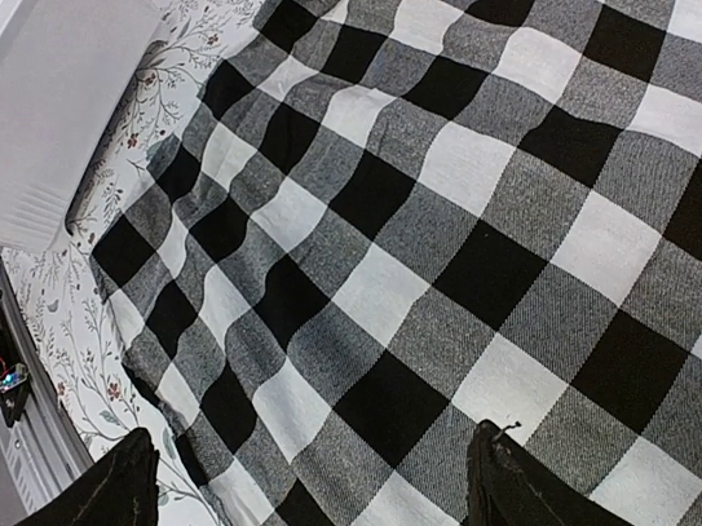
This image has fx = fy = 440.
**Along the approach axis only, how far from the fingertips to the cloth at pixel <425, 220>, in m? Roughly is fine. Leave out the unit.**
0.13

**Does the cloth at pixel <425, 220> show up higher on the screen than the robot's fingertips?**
yes

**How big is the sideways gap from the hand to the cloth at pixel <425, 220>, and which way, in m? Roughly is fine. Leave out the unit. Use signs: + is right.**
+0.06

